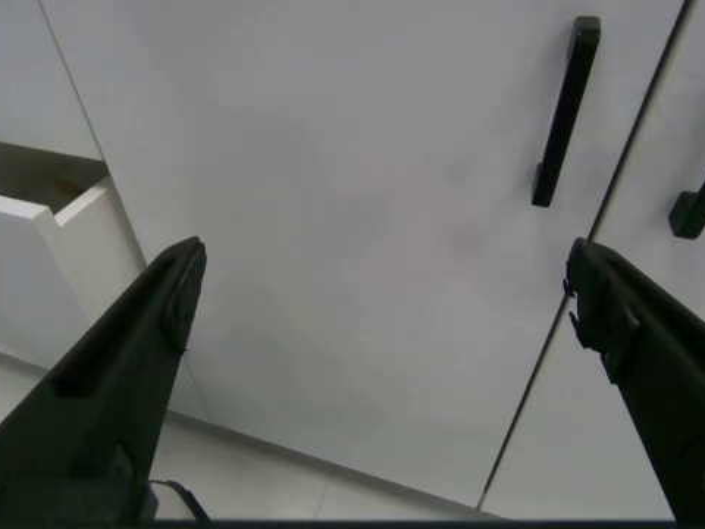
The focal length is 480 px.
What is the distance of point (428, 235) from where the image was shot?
347 mm

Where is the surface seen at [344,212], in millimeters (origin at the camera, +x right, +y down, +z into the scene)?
(-6, -39, 354)

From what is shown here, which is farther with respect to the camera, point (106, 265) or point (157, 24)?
point (106, 265)

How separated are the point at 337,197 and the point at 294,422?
1.180 ft

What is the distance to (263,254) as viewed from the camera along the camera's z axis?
16.09 inches

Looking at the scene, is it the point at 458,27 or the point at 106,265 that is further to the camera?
the point at 106,265

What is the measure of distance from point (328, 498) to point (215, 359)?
301 mm

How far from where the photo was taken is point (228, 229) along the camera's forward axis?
0.40 metres

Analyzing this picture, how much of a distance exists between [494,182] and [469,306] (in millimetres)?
118

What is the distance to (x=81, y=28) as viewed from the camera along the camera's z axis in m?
0.31

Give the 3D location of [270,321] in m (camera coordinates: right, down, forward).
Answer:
(-0.080, 0.056, 0.469)

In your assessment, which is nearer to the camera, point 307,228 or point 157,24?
point 157,24

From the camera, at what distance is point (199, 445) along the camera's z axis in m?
0.74

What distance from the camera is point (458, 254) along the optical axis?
35.2 cm

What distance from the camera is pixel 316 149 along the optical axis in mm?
324

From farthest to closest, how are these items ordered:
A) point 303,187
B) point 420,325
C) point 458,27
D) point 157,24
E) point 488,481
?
point 488,481 > point 420,325 > point 303,187 > point 157,24 > point 458,27

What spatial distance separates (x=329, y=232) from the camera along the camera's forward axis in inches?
14.62

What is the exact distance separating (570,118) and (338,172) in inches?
5.93

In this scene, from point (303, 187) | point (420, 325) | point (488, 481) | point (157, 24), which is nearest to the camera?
point (157, 24)

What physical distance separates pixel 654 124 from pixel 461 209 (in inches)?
4.72

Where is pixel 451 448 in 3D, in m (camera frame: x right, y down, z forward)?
(0.113, 0.211, 0.543)

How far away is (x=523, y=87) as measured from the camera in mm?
260

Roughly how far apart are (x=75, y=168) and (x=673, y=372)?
49.0 centimetres
